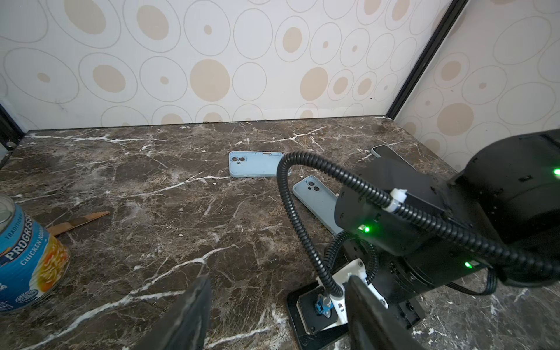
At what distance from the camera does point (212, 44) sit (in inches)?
18.99

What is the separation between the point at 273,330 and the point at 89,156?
47.7cm

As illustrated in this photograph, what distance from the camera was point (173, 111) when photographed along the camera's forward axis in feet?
1.80

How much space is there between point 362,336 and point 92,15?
602 millimetres

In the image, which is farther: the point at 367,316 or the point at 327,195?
the point at 327,195

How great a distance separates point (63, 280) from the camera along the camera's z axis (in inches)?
10.43

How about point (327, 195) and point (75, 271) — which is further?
point (327, 195)

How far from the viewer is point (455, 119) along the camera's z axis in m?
0.68

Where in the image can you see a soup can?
[27, 257]

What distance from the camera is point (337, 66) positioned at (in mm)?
650

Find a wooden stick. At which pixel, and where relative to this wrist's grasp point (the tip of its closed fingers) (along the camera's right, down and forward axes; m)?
(79,222), offset (-0.321, 0.022, 0.224)

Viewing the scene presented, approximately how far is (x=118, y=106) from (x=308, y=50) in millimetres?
529

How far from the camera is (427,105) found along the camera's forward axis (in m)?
0.76

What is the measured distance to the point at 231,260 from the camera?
1.055 ft

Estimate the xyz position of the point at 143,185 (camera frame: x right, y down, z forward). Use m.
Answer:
(-0.264, 0.021, 0.387)

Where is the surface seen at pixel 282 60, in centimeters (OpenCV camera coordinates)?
(1.4, -31.0, 57.1)

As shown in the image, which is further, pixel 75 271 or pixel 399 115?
pixel 399 115

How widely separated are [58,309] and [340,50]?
0.80 meters

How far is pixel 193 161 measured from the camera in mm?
454
